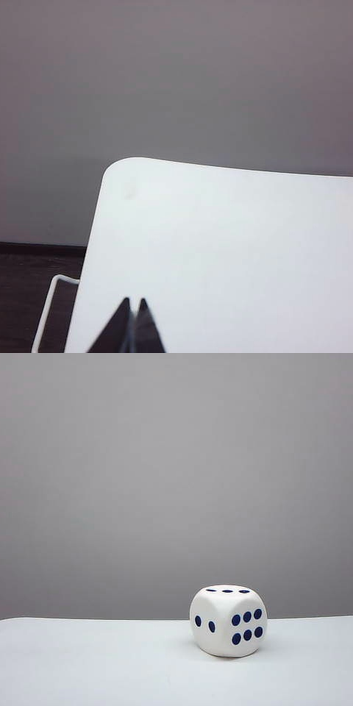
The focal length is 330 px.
(1) The spot at pixel (229, 183) vs the table @ (240, 242): is the first one nearer the camera?
Solution: nope
(2) The spot at pixel (317, 273) vs the spot at pixel (258, 193): is the first one nearer the camera?
Solution: yep
(3) The spot at pixel (13, 246) vs the spot at pixel (112, 339): is the first one nearer the camera?
Solution: nope
(4) The spot at pixel (20, 317) vs the spot at pixel (101, 150): is the first one nearer the camera?
Solution: nope
